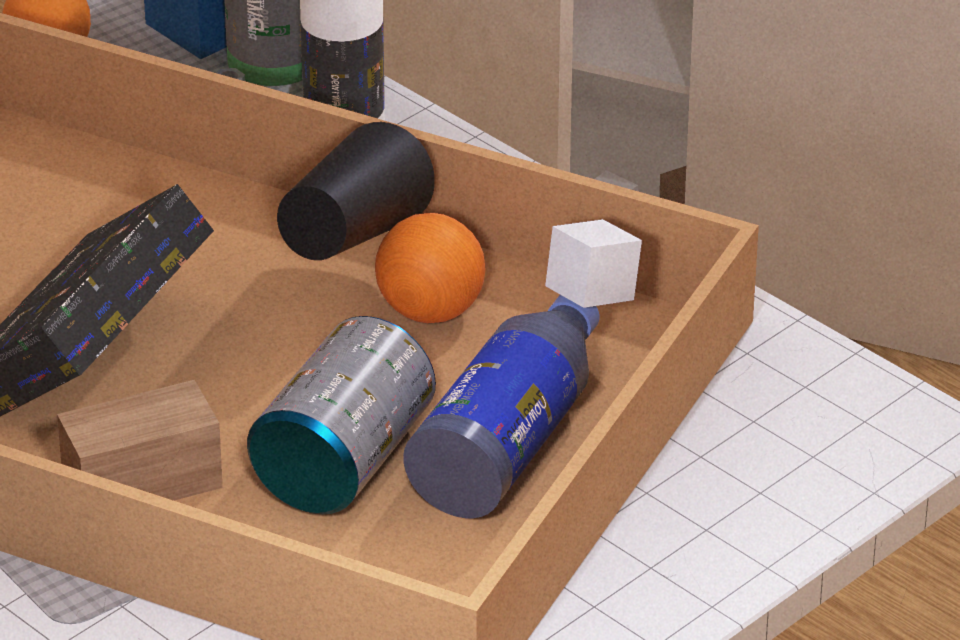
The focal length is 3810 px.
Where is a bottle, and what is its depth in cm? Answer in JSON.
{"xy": [501, 410], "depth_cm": 224.1}
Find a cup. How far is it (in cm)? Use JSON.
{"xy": [357, 192], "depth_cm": 234.3}
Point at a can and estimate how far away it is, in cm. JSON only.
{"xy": [341, 415], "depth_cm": 222.4}
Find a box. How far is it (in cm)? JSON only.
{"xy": [95, 295], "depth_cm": 229.5}
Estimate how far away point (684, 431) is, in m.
2.329
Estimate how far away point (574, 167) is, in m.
3.933
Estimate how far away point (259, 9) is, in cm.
258.9
